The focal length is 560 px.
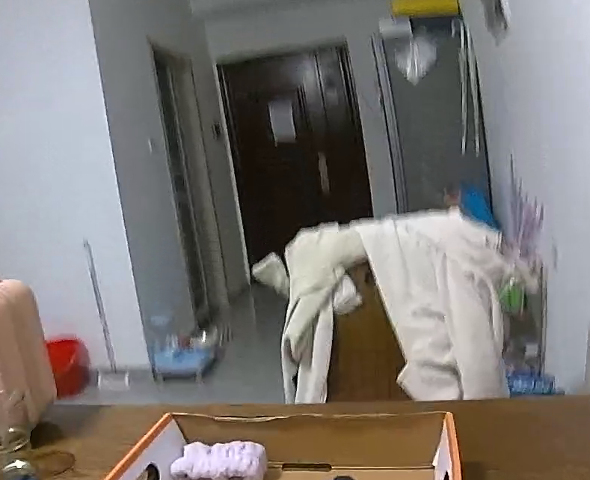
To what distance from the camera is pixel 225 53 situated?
4882 mm

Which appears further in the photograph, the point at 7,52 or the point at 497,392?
the point at 7,52

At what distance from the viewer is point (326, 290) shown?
4.221 ft

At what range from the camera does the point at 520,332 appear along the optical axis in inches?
85.72

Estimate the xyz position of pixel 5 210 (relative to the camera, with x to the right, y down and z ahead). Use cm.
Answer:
(-168.8, -22.8, 299.4)

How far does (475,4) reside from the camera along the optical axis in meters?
2.594

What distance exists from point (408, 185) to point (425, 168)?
14.0cm

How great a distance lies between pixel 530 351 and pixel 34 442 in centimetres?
196.3

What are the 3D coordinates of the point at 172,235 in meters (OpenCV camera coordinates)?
(-0.805, -0.036, 3.635)

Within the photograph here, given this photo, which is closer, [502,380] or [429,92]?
[502,380]

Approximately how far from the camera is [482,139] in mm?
3021

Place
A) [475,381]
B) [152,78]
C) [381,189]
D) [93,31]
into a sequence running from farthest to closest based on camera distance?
[381,189], [152,78], [93,31], [475,381]

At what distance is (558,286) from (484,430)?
4.595 feet

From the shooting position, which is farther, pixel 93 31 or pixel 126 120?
pixel 126 120

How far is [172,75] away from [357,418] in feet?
12.968

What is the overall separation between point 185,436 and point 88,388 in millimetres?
2649

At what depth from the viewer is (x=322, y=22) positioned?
15.437 ft

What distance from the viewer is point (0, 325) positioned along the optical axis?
2.267 ft

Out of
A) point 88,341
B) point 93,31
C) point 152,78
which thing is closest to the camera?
point 93,31

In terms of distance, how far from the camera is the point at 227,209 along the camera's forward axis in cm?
490.7

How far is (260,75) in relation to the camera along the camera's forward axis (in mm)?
4885

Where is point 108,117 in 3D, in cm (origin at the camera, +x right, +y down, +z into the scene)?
(-98.4, -69.7, 289.6)

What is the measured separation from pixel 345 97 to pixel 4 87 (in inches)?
112.72
